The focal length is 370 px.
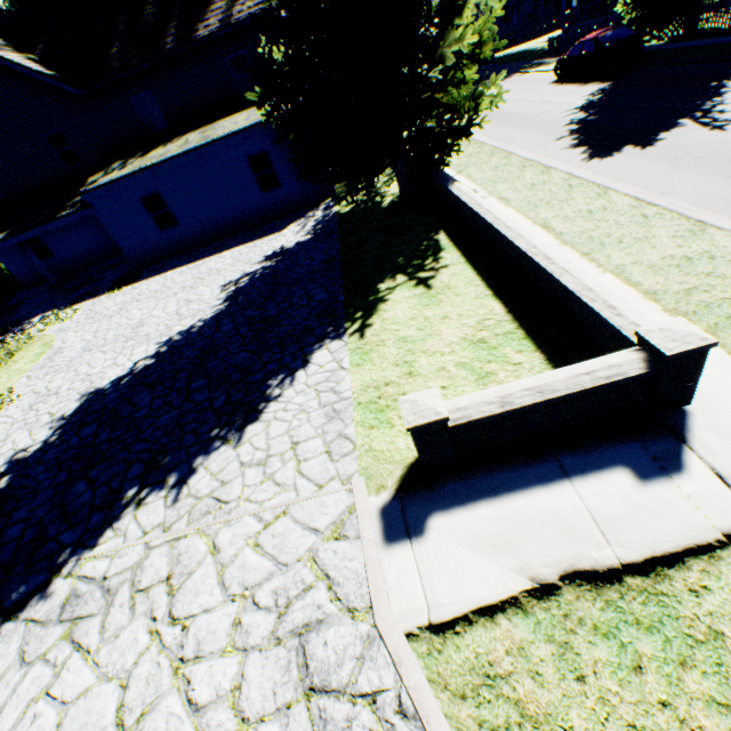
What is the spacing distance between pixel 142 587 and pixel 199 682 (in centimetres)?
149

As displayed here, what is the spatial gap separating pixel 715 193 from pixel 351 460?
8560 mm

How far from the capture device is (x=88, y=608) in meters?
4.28

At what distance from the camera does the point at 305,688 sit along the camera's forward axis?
10.0 feet

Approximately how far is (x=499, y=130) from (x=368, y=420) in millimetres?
16617

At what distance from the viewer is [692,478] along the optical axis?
333 cm

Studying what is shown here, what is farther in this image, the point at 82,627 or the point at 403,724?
the point at 82,627

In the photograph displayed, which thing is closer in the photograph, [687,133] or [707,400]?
[707,400]

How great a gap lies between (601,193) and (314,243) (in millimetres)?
7923

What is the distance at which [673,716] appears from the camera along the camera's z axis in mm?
2332

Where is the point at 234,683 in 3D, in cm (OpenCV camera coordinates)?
(-116, 281, 323)

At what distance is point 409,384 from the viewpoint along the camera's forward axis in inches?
219

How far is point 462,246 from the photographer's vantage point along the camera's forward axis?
858 centimetres

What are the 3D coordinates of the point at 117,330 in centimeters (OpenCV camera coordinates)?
(-775, -109, 1141)

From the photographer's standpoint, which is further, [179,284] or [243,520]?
[179,284]

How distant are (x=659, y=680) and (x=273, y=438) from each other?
185 inches

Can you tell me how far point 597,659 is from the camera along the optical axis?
2629 mm

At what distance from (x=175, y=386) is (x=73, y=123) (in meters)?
19.0

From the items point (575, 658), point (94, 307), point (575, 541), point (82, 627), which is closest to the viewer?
point (575, 658)

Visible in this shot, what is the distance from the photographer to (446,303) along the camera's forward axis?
6945 mm

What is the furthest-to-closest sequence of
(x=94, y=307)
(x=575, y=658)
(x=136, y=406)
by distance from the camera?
(x=94, y=307) → (x=136, y=406) → (x=575, y=658)

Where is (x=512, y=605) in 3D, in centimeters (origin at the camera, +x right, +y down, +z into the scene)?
(121, 199, 302)

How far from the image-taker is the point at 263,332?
830 cm
